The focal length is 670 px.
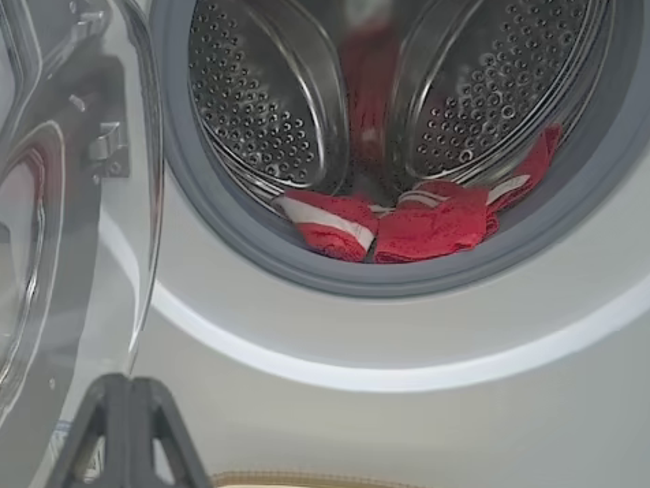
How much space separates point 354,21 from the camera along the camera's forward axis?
2.601 ft

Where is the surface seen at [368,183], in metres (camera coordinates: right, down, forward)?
(0.046, -0.069, 0.867)

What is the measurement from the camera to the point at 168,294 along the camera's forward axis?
53.3 centimetres

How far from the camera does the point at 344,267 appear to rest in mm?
534

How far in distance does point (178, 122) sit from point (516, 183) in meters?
0.252

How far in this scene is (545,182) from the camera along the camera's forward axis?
0.535 meters

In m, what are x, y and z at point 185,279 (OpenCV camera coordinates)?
(-0.111, 0.028, 0.533)

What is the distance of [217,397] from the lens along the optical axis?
55.7 cm

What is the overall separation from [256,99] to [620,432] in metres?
0.515

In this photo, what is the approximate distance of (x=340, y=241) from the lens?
0.548 metres

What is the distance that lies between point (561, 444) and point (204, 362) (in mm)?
290

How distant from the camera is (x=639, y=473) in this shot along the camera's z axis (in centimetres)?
59.3

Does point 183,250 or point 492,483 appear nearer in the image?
point 183,250

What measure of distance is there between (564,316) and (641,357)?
5.9cm

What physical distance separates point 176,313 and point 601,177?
0.307 meters

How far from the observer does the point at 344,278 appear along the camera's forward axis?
0.536 m

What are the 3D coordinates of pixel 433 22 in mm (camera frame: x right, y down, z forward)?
(107, -230, 796)

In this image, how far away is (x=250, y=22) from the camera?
30.94 inches

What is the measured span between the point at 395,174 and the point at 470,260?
1.152 feet
